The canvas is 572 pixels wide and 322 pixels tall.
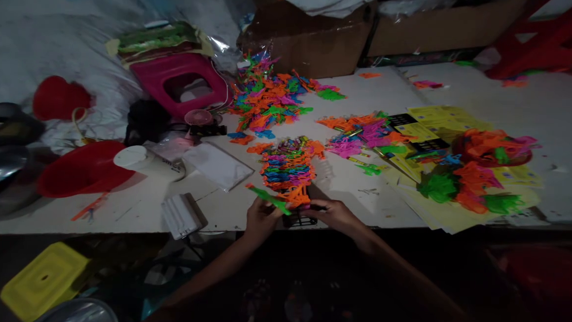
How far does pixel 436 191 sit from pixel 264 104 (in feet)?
2.11

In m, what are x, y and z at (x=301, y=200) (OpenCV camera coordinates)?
(0.030, 0.100, 0.299)

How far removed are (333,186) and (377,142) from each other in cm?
22.4

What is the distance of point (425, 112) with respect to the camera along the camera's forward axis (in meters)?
0.58

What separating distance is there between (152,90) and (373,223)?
89.5 cm

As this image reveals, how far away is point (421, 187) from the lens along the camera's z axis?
41.2cm

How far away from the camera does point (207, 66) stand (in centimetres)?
56.7

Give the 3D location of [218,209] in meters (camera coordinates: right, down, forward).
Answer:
(-0.193, 0.183, 0.428)

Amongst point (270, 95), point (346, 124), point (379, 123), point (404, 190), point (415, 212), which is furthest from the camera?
point (270, 95)

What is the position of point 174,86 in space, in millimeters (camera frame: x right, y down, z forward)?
(-630, -553, 882)

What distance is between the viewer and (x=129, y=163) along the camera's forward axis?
1.201 ft

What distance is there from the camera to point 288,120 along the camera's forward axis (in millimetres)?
620

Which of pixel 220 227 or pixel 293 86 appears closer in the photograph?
pixel 220 227

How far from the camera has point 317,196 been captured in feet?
1.40

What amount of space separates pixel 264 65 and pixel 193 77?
57.7cm

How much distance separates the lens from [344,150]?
501mm

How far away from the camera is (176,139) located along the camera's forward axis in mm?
540

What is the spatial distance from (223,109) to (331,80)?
527 millimetres

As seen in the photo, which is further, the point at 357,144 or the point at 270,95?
the point at 270,95

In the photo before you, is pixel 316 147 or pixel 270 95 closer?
pixel 316 147

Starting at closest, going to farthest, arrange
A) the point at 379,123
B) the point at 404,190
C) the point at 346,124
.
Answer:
the point at 404,190
the point at 379,123
the point at 346,124

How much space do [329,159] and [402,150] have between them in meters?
0.21

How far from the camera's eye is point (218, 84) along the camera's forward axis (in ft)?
2.01
